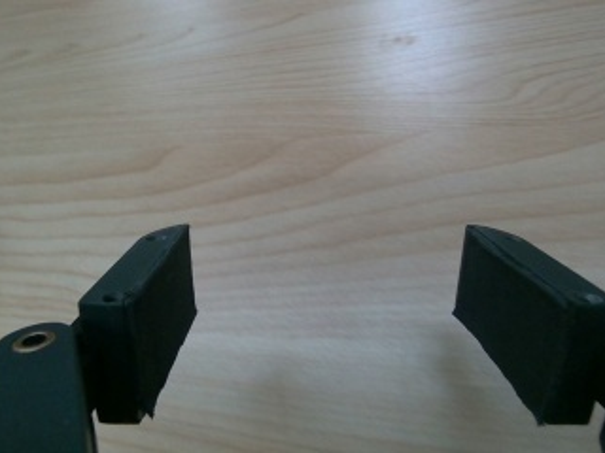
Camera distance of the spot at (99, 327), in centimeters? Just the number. 6.5
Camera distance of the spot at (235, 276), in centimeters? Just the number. 14.6
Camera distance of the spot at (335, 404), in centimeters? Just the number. 11.8
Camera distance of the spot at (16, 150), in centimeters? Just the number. 20.9
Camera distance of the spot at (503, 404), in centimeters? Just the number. 11.1
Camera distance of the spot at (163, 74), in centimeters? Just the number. 22.0
